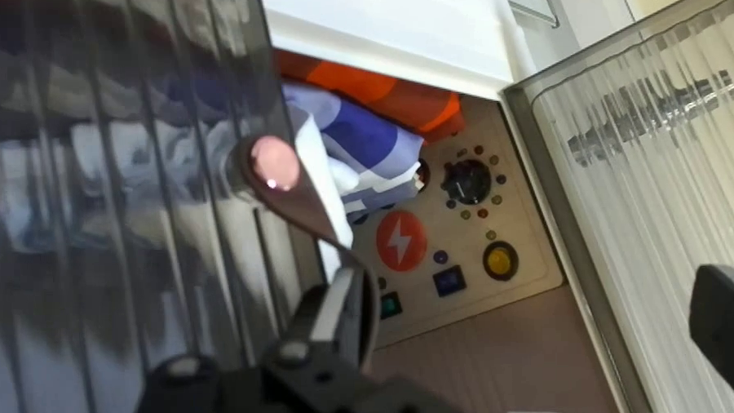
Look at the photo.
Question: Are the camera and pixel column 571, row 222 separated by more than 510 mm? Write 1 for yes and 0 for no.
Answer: 0

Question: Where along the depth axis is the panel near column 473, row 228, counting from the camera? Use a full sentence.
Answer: Relative to the camera, the panel near column 473, row 228 sits at a depth of 353 mm.

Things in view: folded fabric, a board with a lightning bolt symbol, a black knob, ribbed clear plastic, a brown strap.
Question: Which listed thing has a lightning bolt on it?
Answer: Board

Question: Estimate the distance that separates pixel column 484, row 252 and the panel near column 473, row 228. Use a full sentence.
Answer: Pixel column 484, row 252 and the panel near column 473, row 228 are 16 mm apart.

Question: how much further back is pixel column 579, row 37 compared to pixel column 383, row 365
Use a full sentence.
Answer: Measured from the camera, pixel column 579, row 37 sits behind pixel column 383, row 365 by 273 mm.

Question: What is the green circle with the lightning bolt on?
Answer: The circle is red-orange, not green; it's on a beige board.

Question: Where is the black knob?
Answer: The black knob is on the beige board, near the folded fabric.

